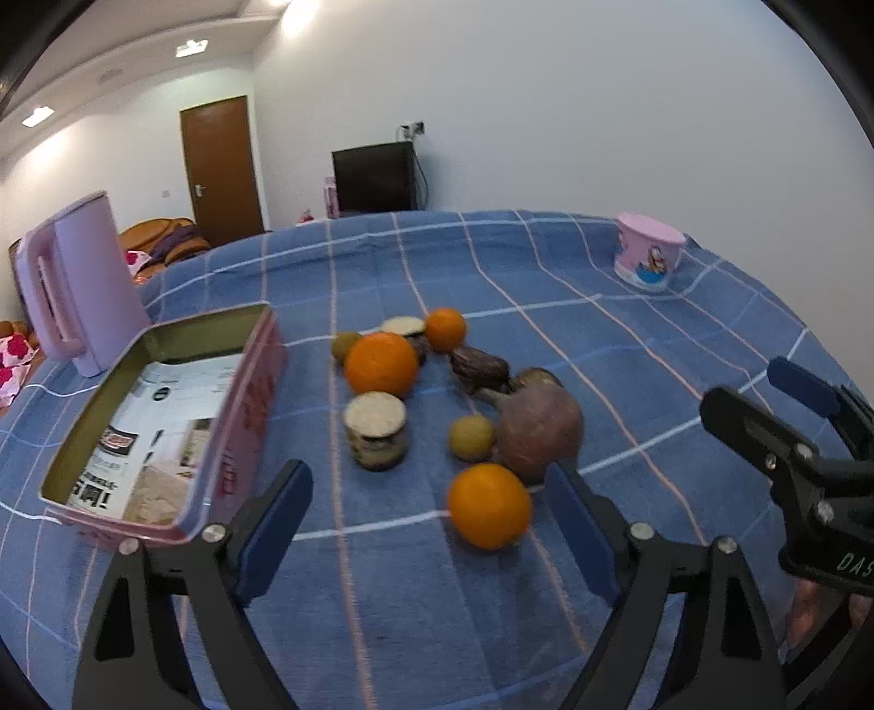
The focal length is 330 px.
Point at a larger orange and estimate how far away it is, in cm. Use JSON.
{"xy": [381, 364], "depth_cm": 19.9}
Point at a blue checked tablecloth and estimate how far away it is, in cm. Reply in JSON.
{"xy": [491, 284], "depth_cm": 36.3}
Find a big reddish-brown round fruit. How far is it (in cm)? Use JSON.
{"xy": [538, 431], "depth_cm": 14.0}
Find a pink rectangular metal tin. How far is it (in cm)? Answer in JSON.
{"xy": [248, 404], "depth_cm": 17.9}
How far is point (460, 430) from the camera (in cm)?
17.1
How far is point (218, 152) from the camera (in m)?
2.77
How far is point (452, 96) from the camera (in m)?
1.15
